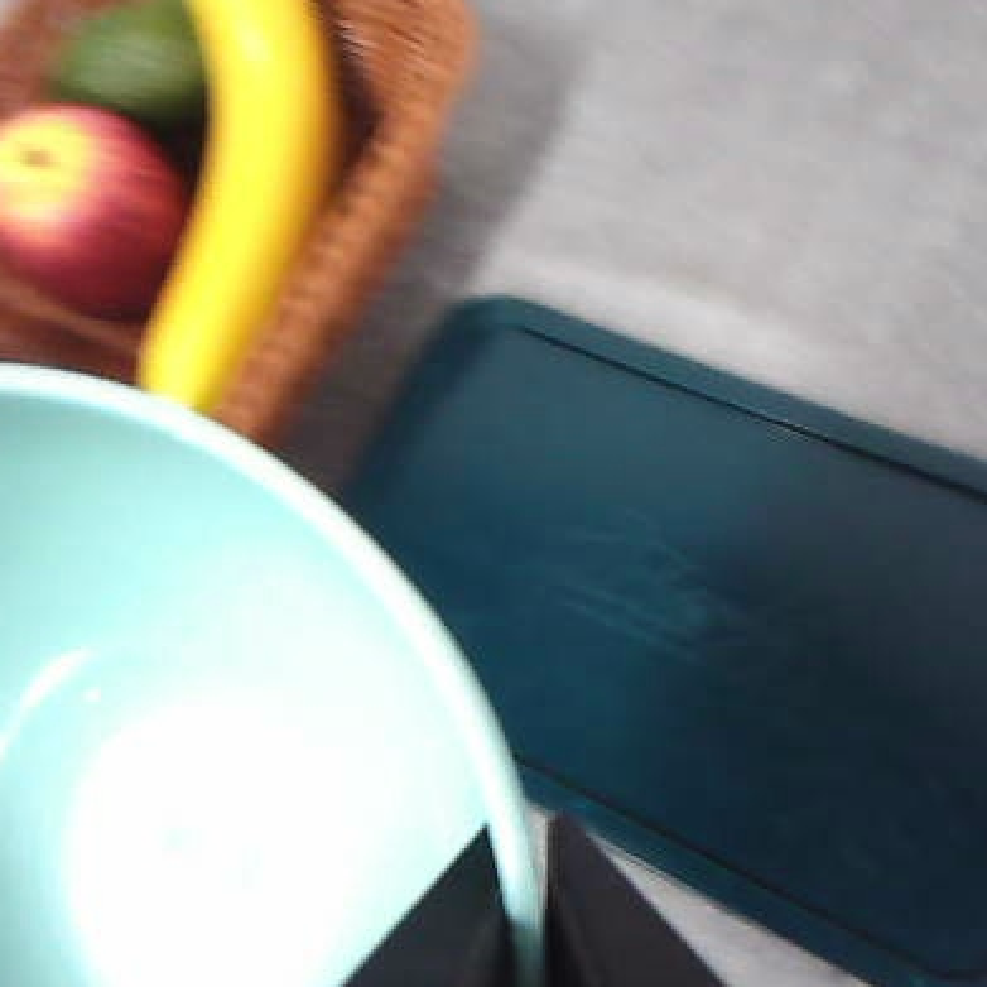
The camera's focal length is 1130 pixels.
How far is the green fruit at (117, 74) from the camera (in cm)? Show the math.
Actual size ≈ 6.1 cm
Endpoints: (46, 94), (199, 53)
Size in pixels = √((199 - 46)² + (94 - 53)²) = 158 px
Distance = focal length · actual size / size in pixels = 1130 · 6.1 / 158 = 43.6 cm
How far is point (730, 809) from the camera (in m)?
0.349
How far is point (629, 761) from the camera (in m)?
0.361
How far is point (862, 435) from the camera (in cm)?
37.8
